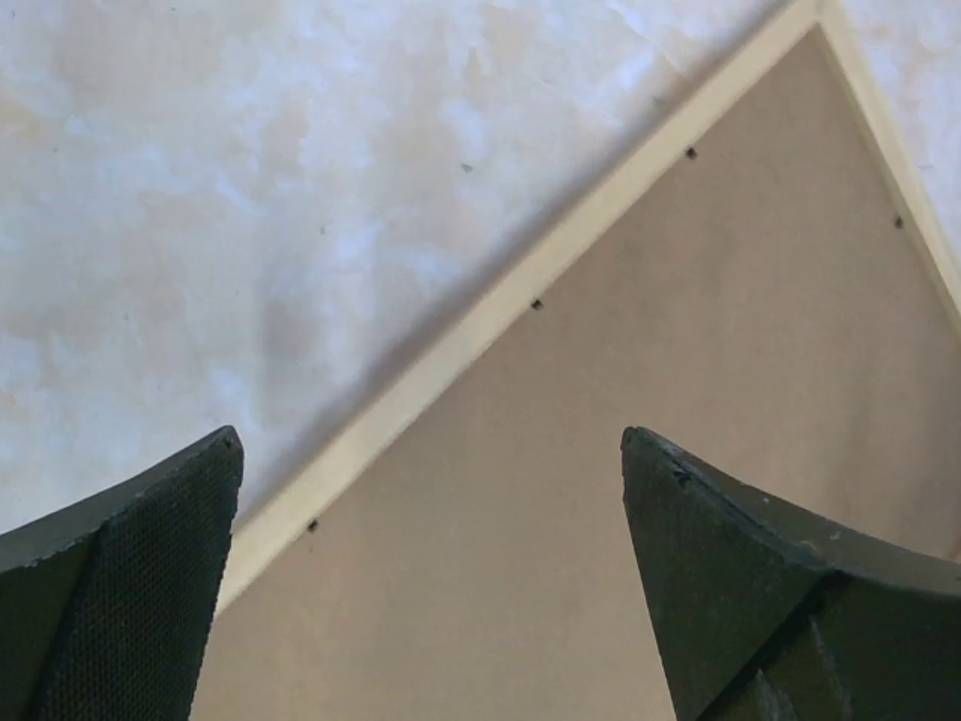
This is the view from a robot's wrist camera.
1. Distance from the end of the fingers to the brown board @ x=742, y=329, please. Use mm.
223 millimeters
